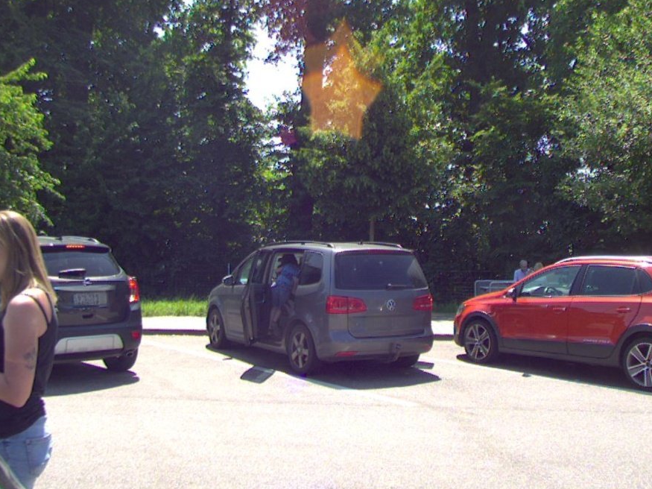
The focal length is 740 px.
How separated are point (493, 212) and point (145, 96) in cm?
1380

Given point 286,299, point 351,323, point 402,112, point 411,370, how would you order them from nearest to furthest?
point 351,323 < point 411,370 < point 286,299 < point 402,112

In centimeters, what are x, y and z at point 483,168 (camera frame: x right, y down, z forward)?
(577, -270, 2773)

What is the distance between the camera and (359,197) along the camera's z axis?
1846cm

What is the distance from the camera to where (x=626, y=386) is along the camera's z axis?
8.53 metres

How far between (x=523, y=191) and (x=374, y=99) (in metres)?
8.47

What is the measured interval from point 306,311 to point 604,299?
3.55 metres

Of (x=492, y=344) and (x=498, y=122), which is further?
(x=498, y=122)

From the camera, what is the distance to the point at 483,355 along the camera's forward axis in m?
10.4

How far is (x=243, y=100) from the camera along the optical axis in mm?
27299

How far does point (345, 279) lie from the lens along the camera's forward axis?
9052 millimetres

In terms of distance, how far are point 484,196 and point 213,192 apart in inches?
426

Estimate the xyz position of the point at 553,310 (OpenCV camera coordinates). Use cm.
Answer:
(287, 81, 953)

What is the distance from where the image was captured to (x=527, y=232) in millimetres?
25486

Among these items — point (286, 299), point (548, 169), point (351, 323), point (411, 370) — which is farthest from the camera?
point (548, 169)

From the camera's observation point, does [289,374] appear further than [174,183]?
No

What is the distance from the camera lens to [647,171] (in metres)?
18.1

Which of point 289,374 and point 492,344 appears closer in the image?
point 289,374

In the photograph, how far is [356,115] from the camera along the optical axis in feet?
60.8

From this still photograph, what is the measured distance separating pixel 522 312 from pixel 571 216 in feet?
49.9

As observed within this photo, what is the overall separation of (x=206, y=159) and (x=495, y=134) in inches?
418

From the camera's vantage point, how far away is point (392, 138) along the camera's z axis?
17.9 m

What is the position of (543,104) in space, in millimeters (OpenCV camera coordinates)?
(7293, -4533, 25381)
